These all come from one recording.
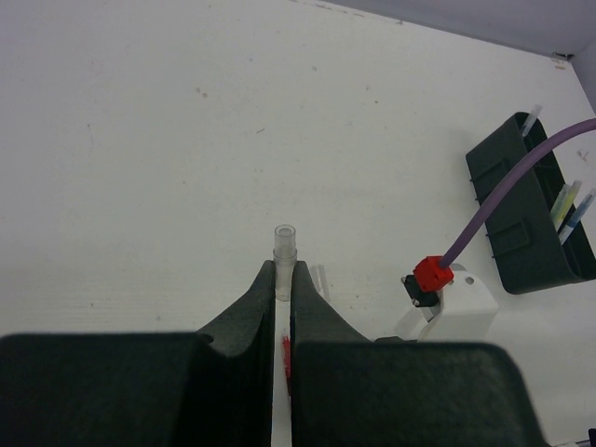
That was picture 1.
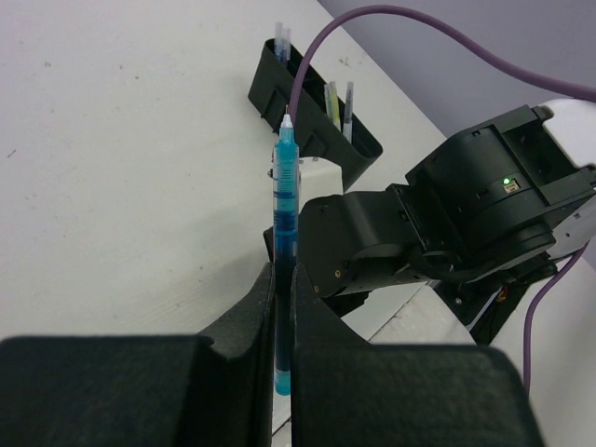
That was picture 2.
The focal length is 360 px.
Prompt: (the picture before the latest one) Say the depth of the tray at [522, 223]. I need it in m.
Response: 0.471 meters

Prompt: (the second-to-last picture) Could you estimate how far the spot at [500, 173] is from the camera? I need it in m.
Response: 0.512 meters

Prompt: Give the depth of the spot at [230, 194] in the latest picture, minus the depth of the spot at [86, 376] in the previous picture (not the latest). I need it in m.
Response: 0.456 meters

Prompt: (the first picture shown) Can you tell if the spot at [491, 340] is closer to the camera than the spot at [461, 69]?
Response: yep

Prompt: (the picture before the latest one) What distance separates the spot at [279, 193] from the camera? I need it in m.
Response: 0.450 meters

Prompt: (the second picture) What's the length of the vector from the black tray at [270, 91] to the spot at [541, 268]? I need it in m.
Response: 0.450 meters

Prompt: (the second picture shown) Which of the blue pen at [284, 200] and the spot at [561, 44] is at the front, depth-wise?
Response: the blue pen at [284, 200]

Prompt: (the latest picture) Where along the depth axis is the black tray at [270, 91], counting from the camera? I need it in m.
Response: 0.553 meters

